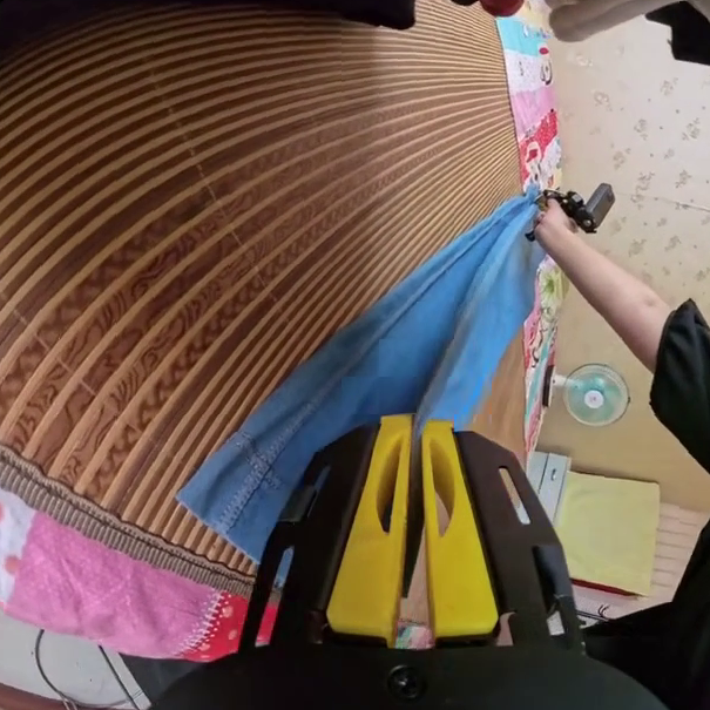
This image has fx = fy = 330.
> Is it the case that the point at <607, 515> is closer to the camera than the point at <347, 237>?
No.
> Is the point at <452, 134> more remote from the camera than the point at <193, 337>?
Yes.
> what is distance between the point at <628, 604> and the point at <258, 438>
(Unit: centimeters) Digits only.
301.4
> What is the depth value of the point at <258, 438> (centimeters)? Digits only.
18.5
